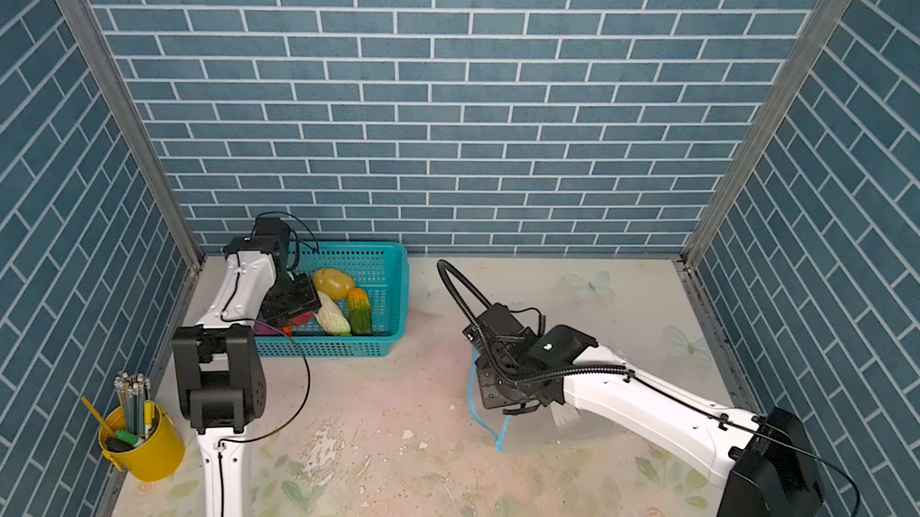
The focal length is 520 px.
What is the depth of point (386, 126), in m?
1.003
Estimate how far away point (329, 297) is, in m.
1.098
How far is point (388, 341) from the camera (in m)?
0.974
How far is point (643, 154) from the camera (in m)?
1.064
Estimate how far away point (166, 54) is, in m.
0.904
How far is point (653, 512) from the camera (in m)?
0.867
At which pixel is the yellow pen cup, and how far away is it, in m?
(161, 456), 0.824 m
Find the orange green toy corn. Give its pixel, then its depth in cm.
(359, 307), 108.3 cm
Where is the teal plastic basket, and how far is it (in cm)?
(382, 269), 114.4 cm
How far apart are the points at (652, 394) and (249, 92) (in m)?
0.846
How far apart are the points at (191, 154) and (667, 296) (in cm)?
106.3
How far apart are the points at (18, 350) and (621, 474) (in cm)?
95.2
